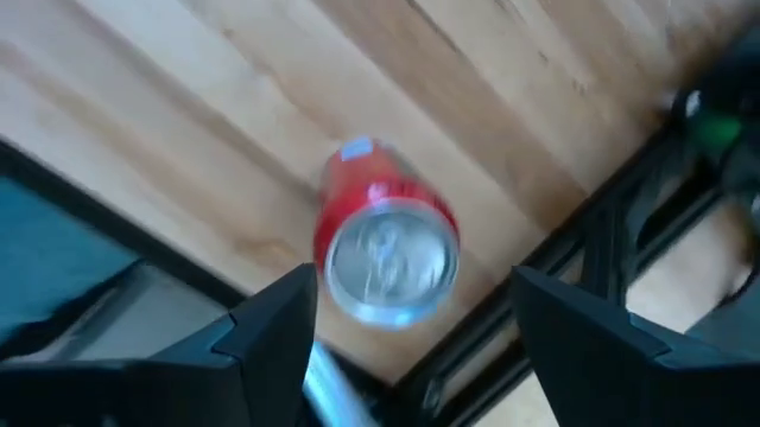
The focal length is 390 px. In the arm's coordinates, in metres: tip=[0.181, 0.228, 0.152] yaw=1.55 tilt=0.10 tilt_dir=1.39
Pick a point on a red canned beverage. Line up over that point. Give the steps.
Red canned beverage: at (386, 236)
Where the gripper would land: (402, 220)
Gap right in the image: about -0.006 m
Gap up in the image: about -0.006 m
Image right, in the arm's axes = (cos(yaw), sin(yaw)) = (cos(1.55), sin(1.55)) = (0.021, 1.000)
Image up, in the arm's axes = (-sin(yaw), cos(yaw)) = (-1.000, 0.021)
Move = gap right * image right + gap up * image up = -0.006 * (0.021, 1.000) + (-0.006) * (-1.000, 0.021) = (0.006, -0.006) m
New position = tip + move = (0.181, 0.228) + (0.006, -0.006) = (0.187, 0.222) m
Length of the move = sqrt(0.006^2 + (-0.006)^2) = 0.008 m
Lined up before moving (within 0.02 m)? 0.008 < 0.02, so yes
